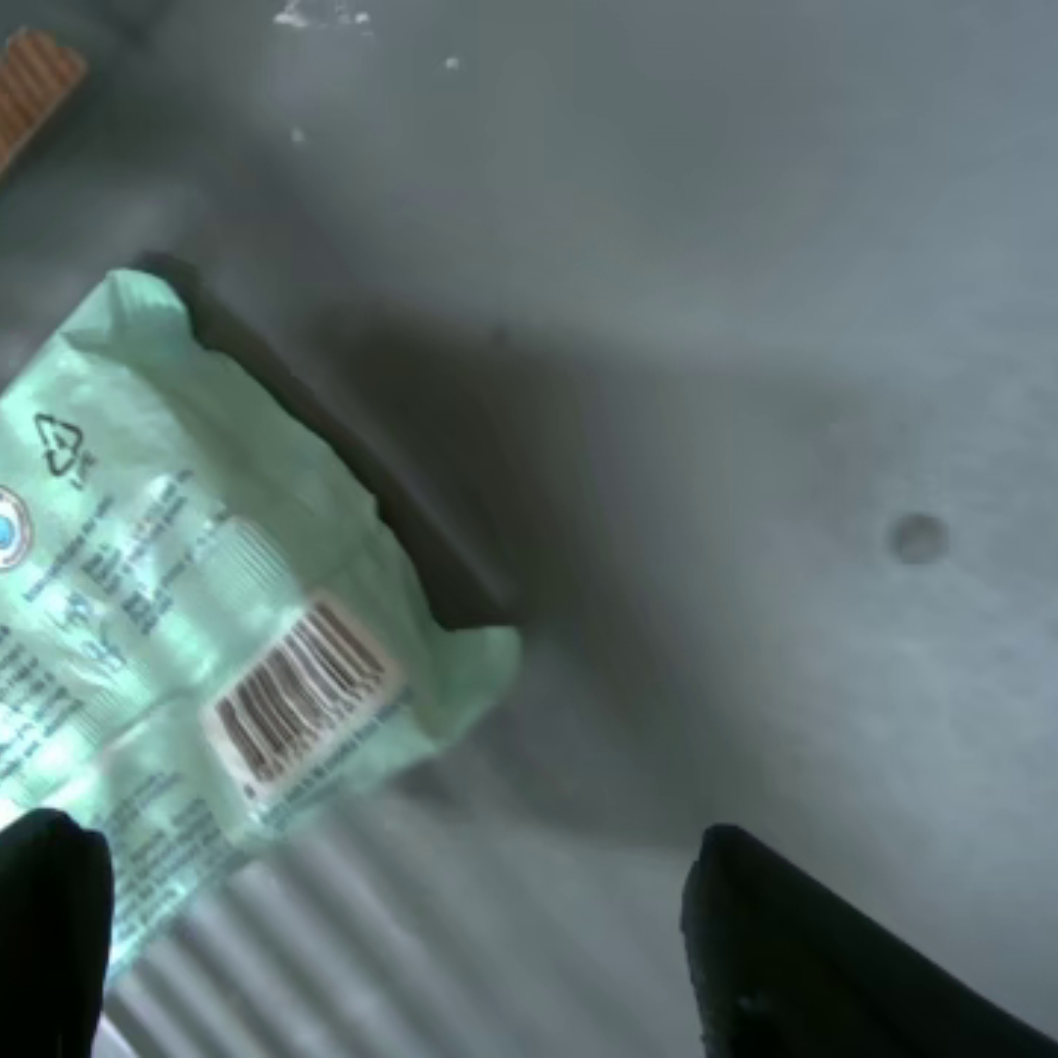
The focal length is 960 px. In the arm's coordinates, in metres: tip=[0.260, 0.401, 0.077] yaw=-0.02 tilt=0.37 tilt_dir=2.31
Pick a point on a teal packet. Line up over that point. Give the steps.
Teal packet: pixel (145, 656)
Spot straight below the gripper: (452, 728)
Offset right in the picture ≈ -0.045 m
Offset up in the picture ≈ 0.007 m
Picture right, in the arm's axes = (cos(yaw), sin(yaw)) = (cos(-0.02), sin(-0.02)) = (1.000, -0.020)
Picture up, in the arm's axes = (-sin(yaw), cos(yaw)) = (0.020, 1.000)
Move = offset right × picture right + offset up × picture up = -0.045 × (1.000, -0.020) + 0.007 × (0.020, 1.000) = (-0.045, 0.008) m
Target = tip + move = (0.260, 0.401) + (-0.045, 0.008) = (0.215, 0.409) m
Distance to move = √((-0.045)² + 0.008²) = 0.046 m
Lined up to begin with (within 0.02 m)? 0.046 ≥ 0.02, so no
